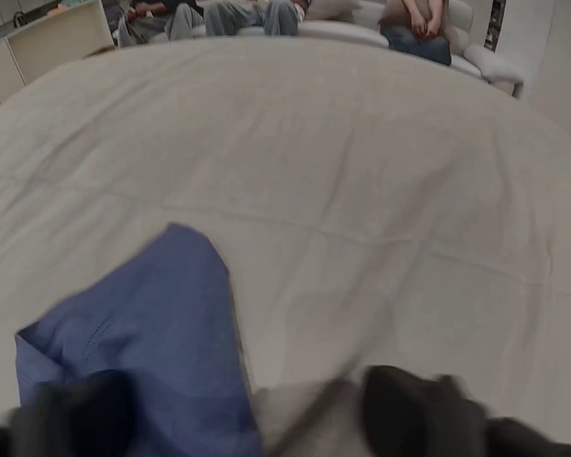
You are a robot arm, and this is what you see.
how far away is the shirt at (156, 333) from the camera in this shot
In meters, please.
0.105 meters
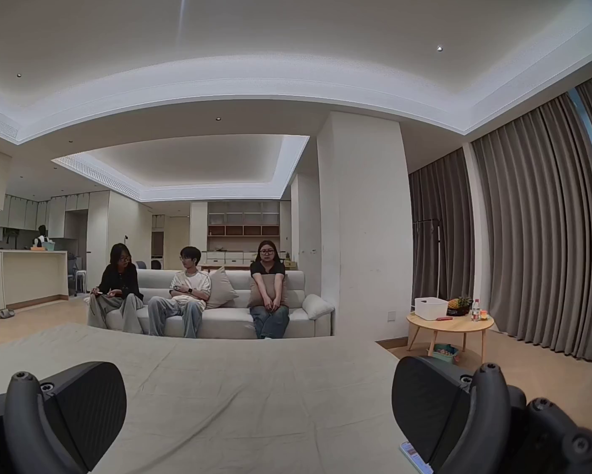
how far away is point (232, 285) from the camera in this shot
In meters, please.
2.593 meters
